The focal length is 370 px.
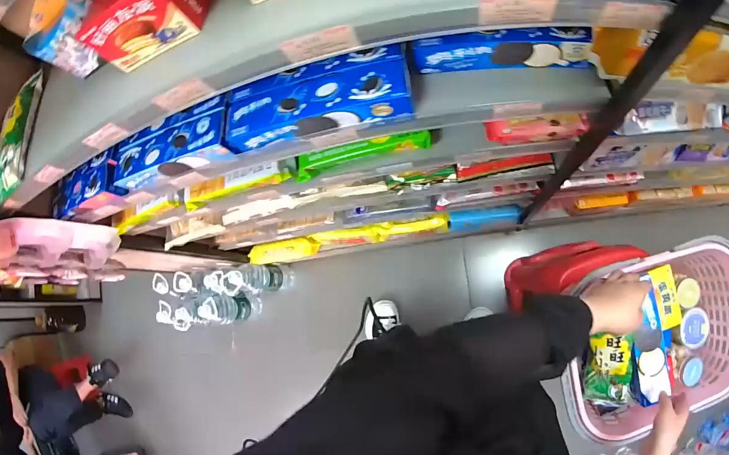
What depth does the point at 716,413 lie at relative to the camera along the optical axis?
2.821 feet

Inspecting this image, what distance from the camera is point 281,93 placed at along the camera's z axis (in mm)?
396

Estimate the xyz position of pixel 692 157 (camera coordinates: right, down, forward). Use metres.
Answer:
(0.717, -0.183, 0.584)

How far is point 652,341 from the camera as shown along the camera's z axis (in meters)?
0.42

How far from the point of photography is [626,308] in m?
0.33

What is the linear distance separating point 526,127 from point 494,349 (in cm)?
33.5

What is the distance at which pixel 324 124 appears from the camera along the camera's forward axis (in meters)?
0.40

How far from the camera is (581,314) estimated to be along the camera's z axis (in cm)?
29.8

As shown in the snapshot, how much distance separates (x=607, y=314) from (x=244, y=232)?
3.024 feet

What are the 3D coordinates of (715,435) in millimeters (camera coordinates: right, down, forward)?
(1353, 798, 784)

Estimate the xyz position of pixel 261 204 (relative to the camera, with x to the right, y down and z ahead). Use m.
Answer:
(-0.222, -0.051, 0.781)

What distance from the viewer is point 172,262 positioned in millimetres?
1232

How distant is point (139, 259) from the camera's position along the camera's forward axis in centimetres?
125.1

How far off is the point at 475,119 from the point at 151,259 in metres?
1.29

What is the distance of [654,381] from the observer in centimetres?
40.9
